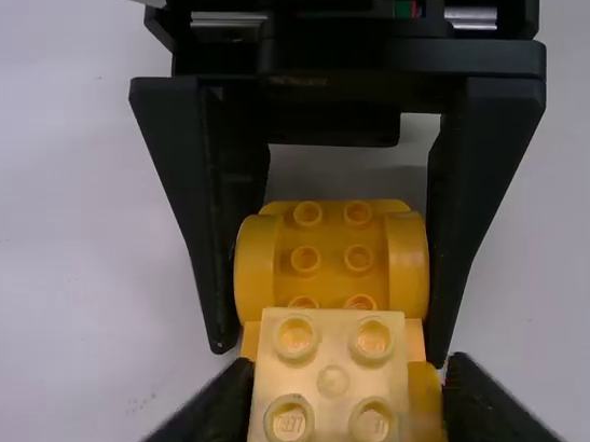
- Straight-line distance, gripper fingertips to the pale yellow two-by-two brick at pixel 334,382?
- I estimate 8 mm.
